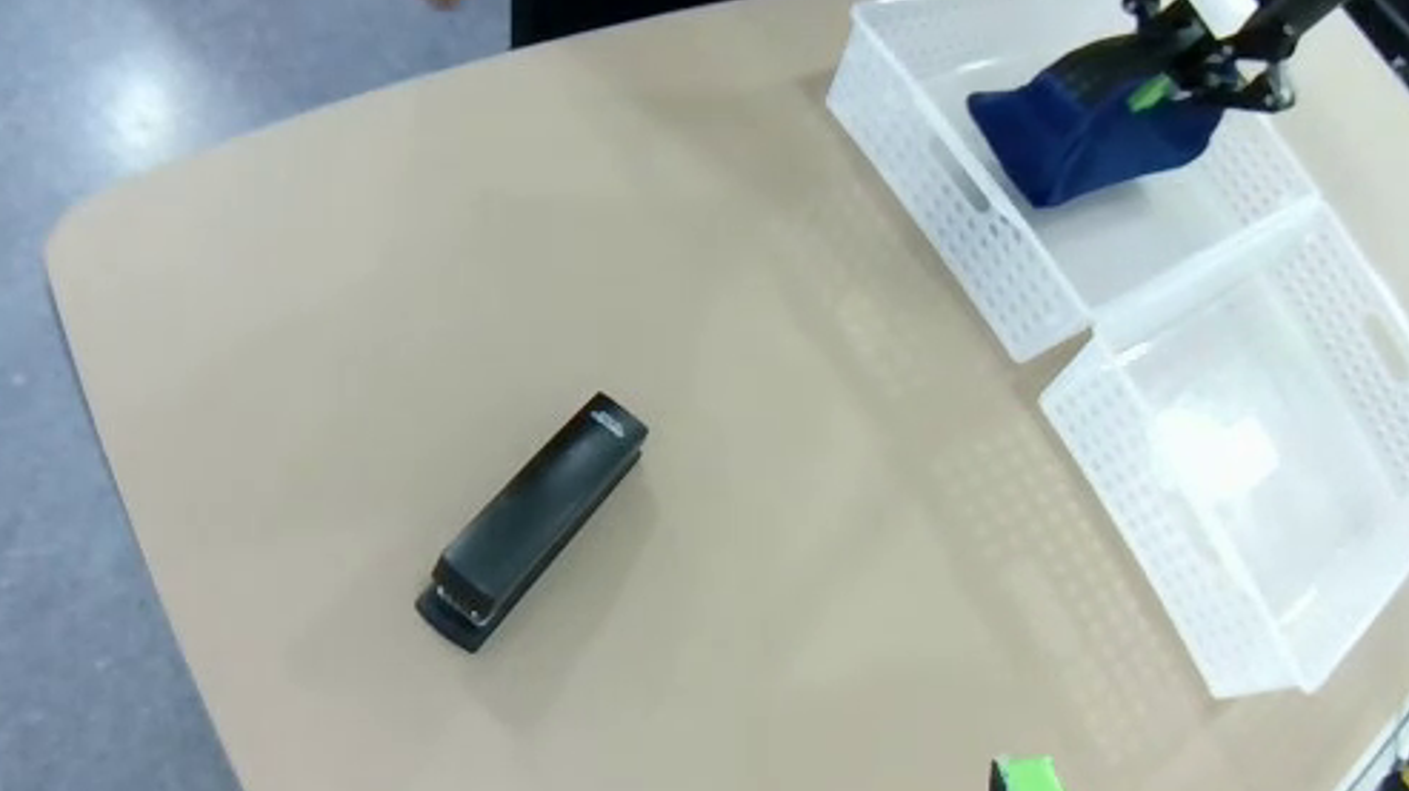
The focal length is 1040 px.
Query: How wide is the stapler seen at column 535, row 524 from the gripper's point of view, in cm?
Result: Probably around 3.3 cm.
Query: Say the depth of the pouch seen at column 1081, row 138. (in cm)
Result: I'd say 49.2 cm.
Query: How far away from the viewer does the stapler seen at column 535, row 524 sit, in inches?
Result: About 15.5 in.
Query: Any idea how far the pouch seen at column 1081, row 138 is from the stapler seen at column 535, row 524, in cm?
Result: 36.5 cm or so.
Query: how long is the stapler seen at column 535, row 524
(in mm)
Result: 120 mm.
